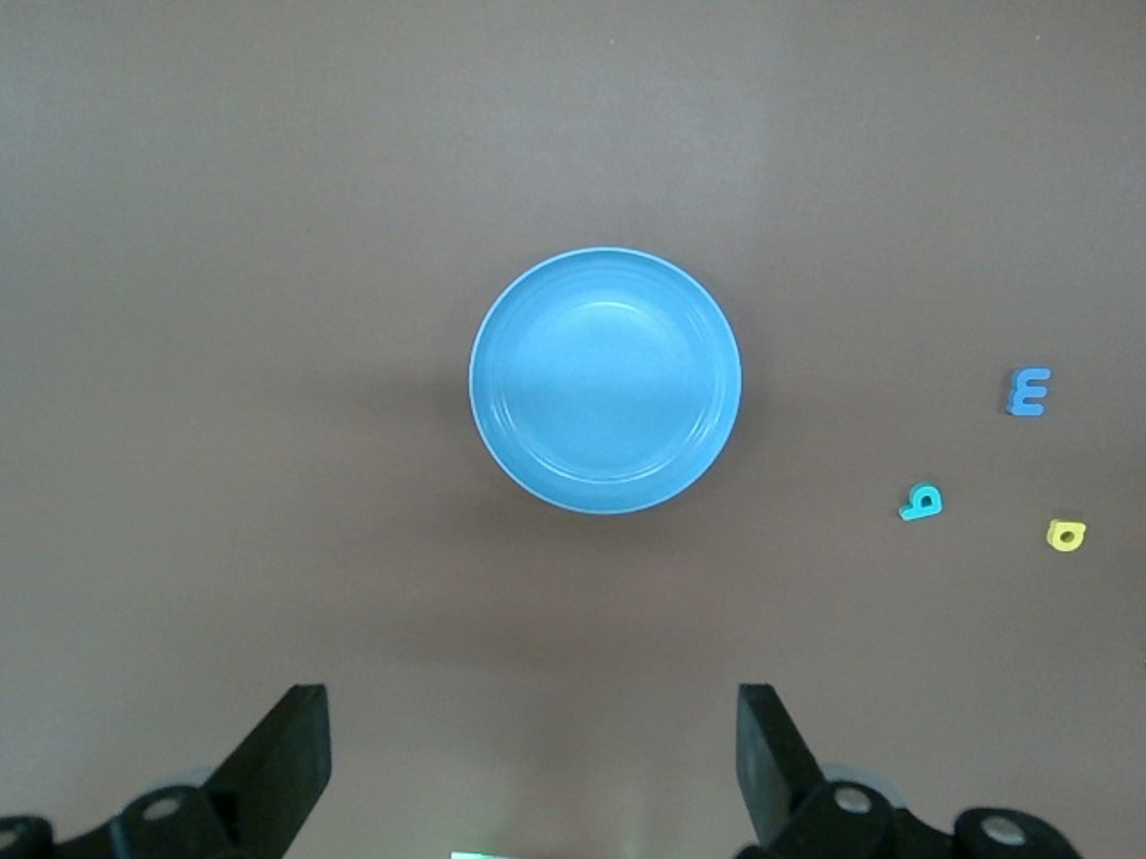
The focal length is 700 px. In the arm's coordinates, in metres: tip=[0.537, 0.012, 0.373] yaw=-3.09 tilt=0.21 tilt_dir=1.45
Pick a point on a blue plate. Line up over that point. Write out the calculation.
Blue plate: pixel (606, 358)
Where the gripper would land: (581, 376)
Gap right in the image ≈ 0.018 m
Gap up in the image ≈ 0.013 m
Image right, in the arm's axes = (cos(yaw), sin(yaw)) = (cos(-3.09), sin(-3.09)) = (-0.999, -0.052)
Image up, in the arm's axes = (-sin(yaw), cos(yaw)) = (0.052, -0.999)
Move = gap right × image right + gap up × image up = 0.018 × (-0.999, -0.052) + 0.013 × (0.052, -0.999) = (-0.017, -0.014) m
Target = tip + move = (0.537, 0.012) + (-0.017, -0.014) = (0.520, -0.002) m
Length of the move = √((-0.017)² + (-0.014)²) = 0.022 m
Lined up before moving (within 0.02 m)? 0.022 ≥ 0.02, so no
